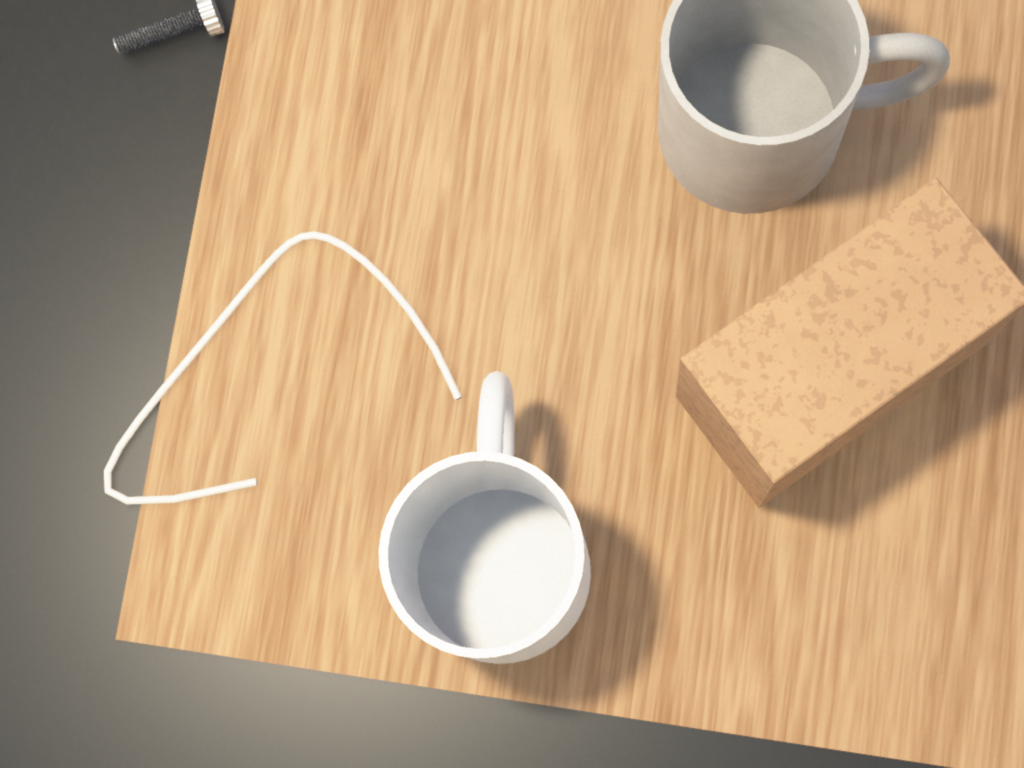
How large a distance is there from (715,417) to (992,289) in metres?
0.111

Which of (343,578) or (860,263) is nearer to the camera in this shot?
(860,263)

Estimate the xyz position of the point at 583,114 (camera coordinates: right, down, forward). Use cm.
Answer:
(3.1, -11.5, 72.9)

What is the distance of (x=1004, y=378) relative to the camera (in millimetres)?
695

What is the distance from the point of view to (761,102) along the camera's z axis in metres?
0.720

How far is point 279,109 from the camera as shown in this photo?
73.9 cm

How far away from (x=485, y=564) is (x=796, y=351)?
0.159m

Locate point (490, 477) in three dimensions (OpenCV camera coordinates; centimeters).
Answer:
(-0.8, 3.6, 66.0)

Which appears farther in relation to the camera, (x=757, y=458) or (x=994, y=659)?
(x=994, y=659)

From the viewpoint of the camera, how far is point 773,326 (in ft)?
2.047

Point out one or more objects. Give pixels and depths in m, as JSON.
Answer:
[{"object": "bolt", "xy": [173, 27], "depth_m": 0.738}]

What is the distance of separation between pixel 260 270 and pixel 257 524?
108 millimetres

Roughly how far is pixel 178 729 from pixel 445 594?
12.2 centimetres

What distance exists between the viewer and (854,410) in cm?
61.6

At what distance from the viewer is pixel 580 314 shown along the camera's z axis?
28.06 inches

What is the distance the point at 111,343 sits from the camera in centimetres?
72.6

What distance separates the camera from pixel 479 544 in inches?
27.33

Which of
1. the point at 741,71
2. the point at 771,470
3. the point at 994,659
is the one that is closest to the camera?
the point at 771,470
